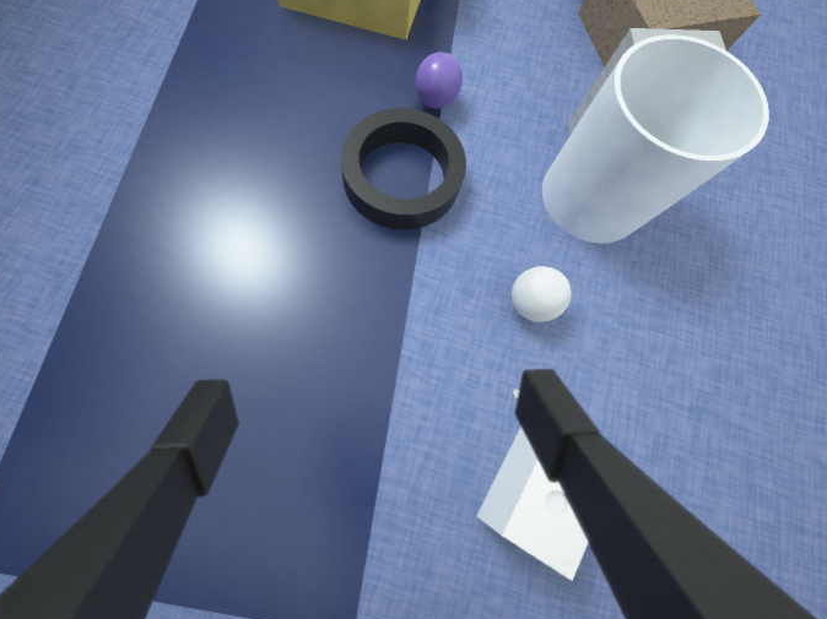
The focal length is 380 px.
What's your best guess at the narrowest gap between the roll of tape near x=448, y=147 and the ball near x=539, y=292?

8.3cm.

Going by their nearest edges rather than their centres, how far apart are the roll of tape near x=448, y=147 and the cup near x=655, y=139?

7.5cm.

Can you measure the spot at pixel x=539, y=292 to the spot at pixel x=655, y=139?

11.3cm.

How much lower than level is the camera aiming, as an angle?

71°.

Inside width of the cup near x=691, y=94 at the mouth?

9.2cm.

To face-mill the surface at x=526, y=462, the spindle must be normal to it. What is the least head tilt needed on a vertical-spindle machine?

90°.

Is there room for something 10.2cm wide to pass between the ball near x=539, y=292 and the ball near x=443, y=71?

Yes.

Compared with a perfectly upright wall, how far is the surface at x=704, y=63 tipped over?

0°.

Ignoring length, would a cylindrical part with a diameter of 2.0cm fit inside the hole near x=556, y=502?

No.

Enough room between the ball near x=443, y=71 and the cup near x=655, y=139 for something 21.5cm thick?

No.

